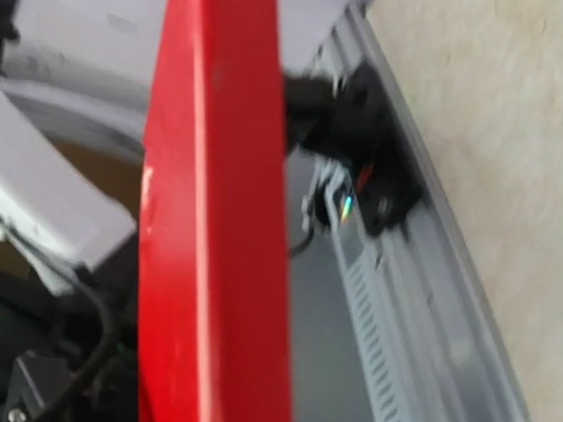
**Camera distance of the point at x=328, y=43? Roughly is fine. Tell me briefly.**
I'd say 30 inches.

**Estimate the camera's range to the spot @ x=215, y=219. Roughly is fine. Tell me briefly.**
I'd say 3 inches.

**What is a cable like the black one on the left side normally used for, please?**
A cable like that is normally used to carry electrical power or data.

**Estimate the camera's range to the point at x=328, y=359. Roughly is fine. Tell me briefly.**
The depth is 23 inches.

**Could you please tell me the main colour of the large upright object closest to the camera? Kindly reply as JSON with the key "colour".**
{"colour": "red"}

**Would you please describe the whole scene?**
A glossy red object stands in front of the camera and hides much of the view. Behind it are grey, metallic-looking strips, a dark mechanical-looking part and a pale beige surface on the right. On the left there is a white block-shaped object with a dark cable, and the whole picture is rather blurry.

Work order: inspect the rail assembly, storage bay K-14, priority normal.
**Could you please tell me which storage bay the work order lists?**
The work order lists storage bay K-14.

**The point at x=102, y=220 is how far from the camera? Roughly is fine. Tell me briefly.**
Looks like 16 inches.

